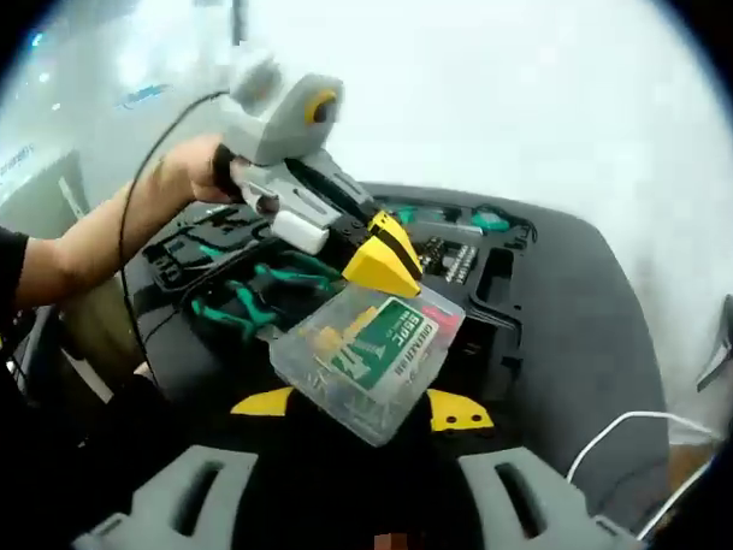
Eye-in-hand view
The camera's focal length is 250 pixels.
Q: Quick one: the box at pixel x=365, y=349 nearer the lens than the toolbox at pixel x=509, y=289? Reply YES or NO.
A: YES
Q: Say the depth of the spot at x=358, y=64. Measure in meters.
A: 0.563 meters
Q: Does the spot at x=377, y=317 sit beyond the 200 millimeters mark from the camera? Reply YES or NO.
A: NO
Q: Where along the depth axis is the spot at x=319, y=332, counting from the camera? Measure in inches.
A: 5.2 inches
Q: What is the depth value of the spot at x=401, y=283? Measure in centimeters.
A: 16.0 centimeters
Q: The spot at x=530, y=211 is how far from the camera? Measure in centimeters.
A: 43.4 centimeters
